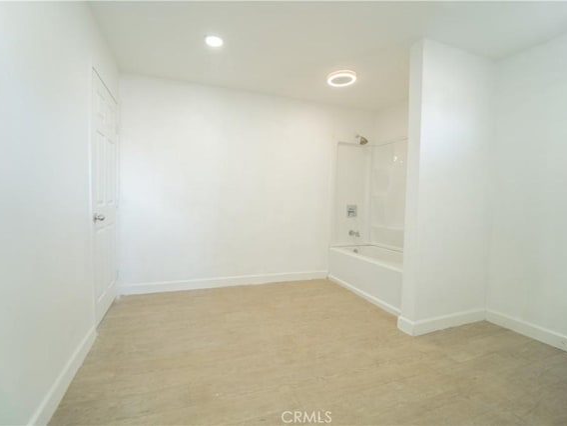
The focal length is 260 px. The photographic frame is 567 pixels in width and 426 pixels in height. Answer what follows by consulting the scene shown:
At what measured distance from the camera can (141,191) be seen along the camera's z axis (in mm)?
2935

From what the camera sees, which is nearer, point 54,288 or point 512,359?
point 54,288

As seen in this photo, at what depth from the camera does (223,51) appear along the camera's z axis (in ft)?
7.88

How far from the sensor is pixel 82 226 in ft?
5.77

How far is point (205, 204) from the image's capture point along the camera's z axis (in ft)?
10.5

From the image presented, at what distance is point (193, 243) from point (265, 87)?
2.08 meters

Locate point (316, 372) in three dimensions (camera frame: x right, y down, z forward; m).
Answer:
(0.21, 1.03, 1.73)

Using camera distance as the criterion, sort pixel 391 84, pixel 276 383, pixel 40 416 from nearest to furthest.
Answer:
pixel 40 416
pixel 276 383
pixel 391 84

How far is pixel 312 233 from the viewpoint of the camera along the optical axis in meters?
3.74

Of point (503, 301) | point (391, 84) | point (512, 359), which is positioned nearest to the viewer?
point (512, 359)

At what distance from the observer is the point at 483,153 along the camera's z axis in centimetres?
253

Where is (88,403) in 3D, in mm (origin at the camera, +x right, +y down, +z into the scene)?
(-1052, 1022, 1389)

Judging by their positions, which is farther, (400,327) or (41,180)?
(400,327)

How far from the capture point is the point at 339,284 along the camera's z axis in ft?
11.5

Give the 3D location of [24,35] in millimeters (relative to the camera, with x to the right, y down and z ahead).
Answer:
(-1111, -759, 1097)

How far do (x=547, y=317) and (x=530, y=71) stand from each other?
6.71ft

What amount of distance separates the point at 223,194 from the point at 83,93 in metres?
1.74

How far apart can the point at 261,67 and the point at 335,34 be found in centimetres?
86

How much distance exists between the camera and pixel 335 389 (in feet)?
5.19

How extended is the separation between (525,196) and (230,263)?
3043mm

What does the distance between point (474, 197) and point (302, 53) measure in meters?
2.07

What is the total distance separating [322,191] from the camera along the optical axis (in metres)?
3.77

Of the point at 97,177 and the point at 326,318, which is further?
the point at 326,318
